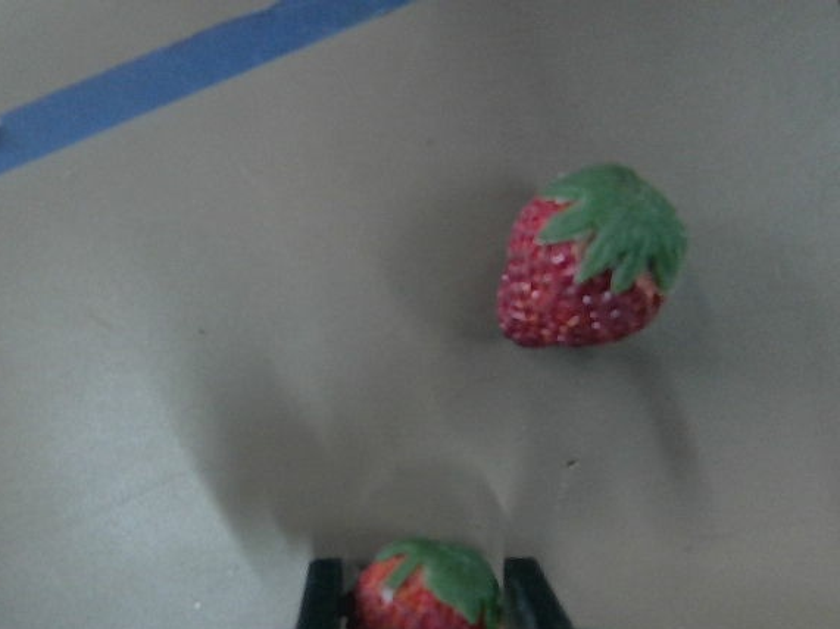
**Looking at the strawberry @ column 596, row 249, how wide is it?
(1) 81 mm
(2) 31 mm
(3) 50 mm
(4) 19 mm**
(2)

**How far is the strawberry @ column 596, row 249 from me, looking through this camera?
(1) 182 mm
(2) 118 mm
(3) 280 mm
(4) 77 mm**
(2)

